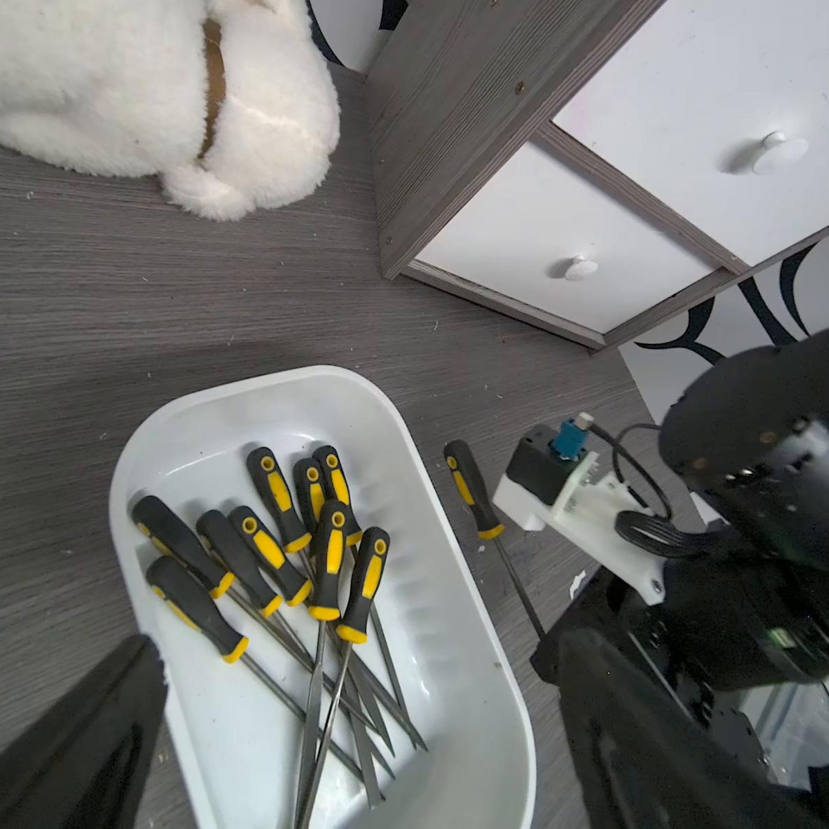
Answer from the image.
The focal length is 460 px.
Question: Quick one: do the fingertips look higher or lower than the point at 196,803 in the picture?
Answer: In the picture, the fingertips appear higher than the point at 196,803.

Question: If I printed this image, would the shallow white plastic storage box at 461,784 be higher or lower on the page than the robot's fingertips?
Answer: The shallow white plastic storage box at 461,784 is lower in the image.

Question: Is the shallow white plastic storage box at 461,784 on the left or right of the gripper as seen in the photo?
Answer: Right, that's it.

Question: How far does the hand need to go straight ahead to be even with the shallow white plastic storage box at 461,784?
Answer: Approx. 74 mm.

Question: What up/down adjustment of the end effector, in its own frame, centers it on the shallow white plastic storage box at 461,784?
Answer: It's 201 mm down.

